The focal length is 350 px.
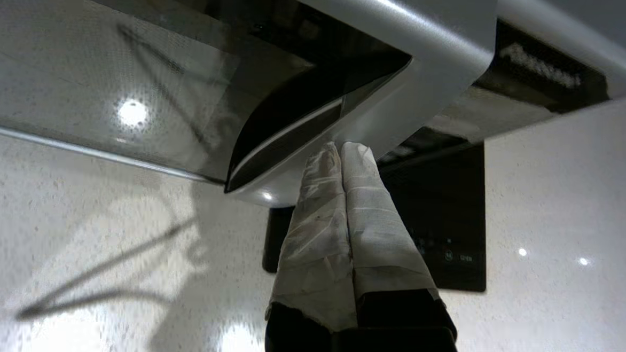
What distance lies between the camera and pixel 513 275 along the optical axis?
0.499 m

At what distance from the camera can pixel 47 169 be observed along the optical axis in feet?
0.936

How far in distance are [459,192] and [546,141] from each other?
24.4cm

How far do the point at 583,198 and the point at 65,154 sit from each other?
30.01 inches

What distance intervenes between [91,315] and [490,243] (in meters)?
0.483

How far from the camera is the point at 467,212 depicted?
0.479 metres

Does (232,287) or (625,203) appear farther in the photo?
(625,203)

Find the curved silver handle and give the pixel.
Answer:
(422,60)

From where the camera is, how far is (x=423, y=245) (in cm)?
43.2

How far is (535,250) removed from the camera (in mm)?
532

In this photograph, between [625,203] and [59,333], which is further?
[625,203]

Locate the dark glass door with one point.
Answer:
(123,77)

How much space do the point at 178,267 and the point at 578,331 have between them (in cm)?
60.1

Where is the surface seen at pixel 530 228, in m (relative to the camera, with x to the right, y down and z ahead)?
(0.335, 0.081, 0.536)

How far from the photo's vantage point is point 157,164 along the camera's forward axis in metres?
0.313

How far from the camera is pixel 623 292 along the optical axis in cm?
61.0

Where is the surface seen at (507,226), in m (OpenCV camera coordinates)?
(0.287, 0.075, 0.514)

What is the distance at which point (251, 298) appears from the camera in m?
0.335
